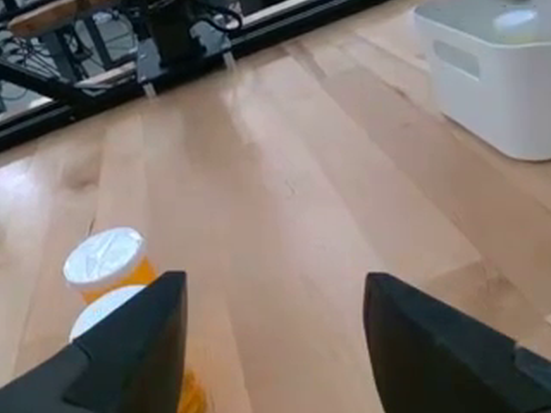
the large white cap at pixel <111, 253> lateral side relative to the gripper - left
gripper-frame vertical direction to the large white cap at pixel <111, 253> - down
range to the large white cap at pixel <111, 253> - 29.1 centimetres
